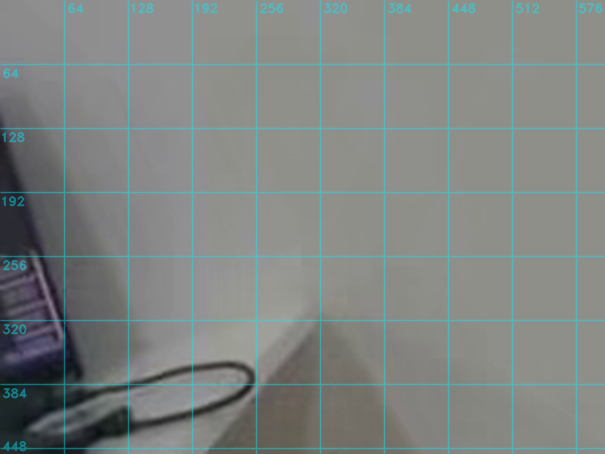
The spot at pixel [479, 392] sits 716 mm from the camera.
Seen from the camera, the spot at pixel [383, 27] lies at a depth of 679 mm.
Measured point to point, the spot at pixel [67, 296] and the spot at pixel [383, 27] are 343 mm apart.
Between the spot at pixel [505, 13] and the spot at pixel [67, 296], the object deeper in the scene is the spot at pixel [67, 296].
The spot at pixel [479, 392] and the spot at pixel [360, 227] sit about 155 mm from each other.
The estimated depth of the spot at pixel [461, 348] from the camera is 713 mm.
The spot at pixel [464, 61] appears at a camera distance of 664 mm.
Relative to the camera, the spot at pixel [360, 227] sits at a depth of 719 mm.
